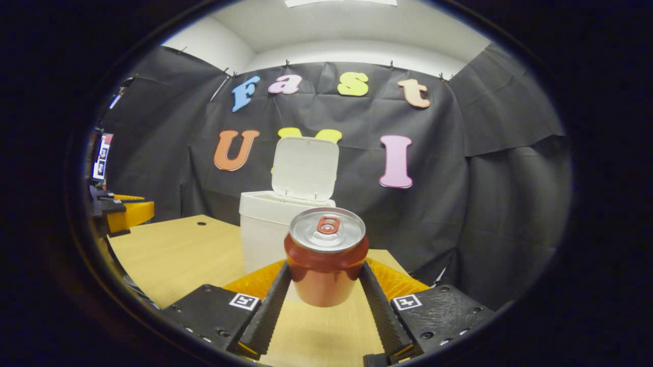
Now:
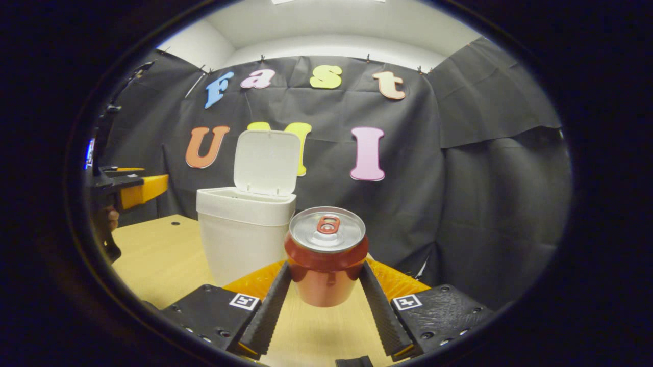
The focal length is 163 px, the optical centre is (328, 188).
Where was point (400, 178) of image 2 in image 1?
[426, 186]
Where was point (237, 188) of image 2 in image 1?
[275, 192]
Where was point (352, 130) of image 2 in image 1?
[381, 138]
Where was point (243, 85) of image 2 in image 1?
[271, 90]
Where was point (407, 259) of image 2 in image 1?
[428, 264]
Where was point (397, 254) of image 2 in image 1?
[419, 259]
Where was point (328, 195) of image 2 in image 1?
[358, 201]
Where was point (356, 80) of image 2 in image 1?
[382, 88]
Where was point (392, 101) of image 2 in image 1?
[417, 109]
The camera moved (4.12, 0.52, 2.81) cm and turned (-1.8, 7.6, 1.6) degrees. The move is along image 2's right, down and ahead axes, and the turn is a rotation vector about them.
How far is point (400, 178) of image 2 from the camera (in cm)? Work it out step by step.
In image 1: (426, 186)
Lens distortion: too large to triangulate
Estimated depth: about 75.0 cm
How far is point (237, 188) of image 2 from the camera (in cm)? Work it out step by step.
In image 1: (275, 192)
Lens distortion: too large to triangulate
Estimated depth: about 44.2 cm
